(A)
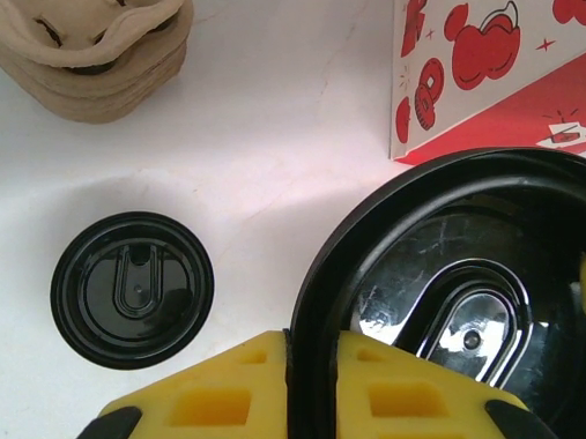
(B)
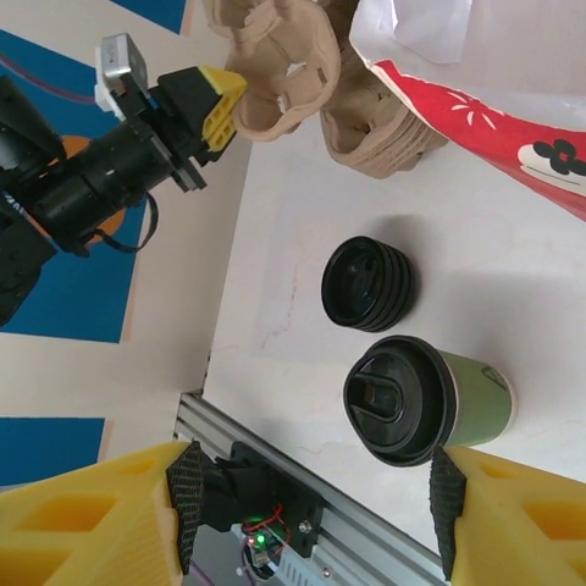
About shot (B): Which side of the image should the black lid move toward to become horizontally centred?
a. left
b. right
a
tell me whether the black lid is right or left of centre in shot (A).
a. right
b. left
b
